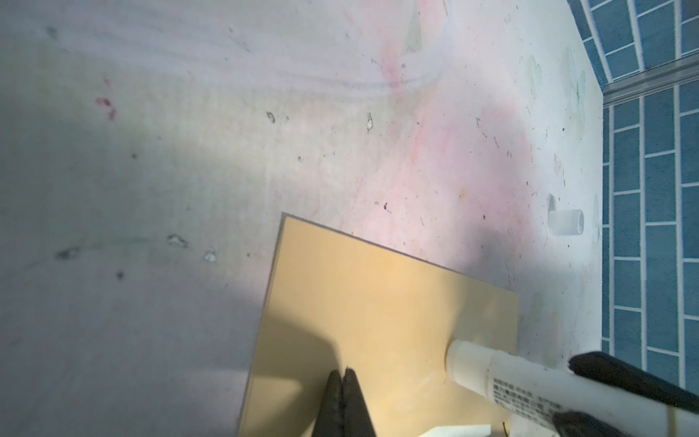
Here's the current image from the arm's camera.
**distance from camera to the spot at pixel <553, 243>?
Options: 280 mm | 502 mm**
280 mm

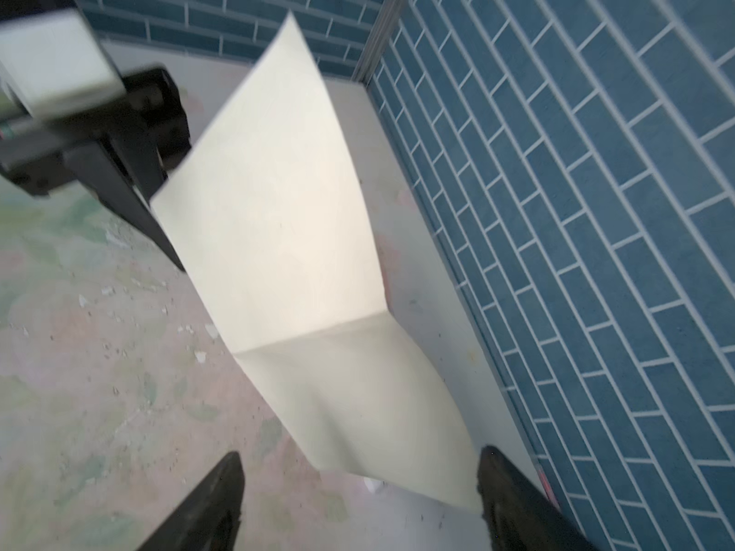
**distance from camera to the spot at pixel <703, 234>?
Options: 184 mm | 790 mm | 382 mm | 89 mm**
382 mm

